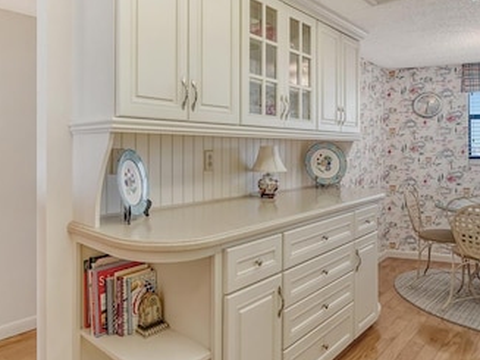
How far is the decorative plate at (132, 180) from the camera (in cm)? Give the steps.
Endpoints: (126, 149), (137, 215)
Actual size ≈ 31.8 cm
Size in the image = sqrt((137 - 126)^2 + (215 - 149)^2) = 67 px
Focal length ≈ 390 px
Depth = focal length * actual size / size in the image = 390 * 31.8 / 67 = 185.1 cm
